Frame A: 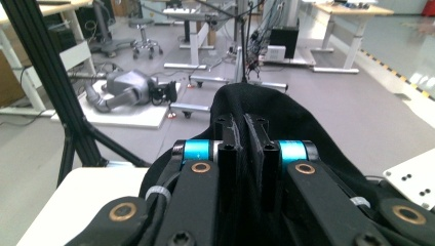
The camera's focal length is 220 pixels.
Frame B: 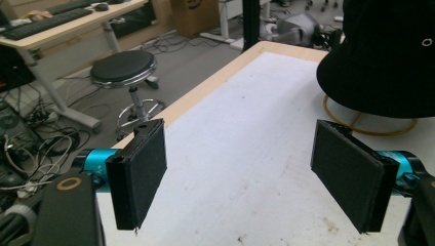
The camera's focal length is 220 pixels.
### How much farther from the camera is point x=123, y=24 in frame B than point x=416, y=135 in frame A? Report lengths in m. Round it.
0.8 m

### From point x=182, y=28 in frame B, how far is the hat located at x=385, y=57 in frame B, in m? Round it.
2.5 m

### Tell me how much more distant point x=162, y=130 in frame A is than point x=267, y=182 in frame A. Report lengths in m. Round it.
1.5 m

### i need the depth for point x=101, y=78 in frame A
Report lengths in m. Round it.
2.3 m

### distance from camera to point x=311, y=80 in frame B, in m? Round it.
0.5 m

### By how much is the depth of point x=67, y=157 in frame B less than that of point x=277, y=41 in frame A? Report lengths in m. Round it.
1.3 m

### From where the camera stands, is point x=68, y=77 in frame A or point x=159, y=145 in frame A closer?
point x=68, y=77 in frame A

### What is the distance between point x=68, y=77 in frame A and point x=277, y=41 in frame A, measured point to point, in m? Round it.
2.2 m

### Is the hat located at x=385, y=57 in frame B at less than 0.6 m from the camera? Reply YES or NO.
YES

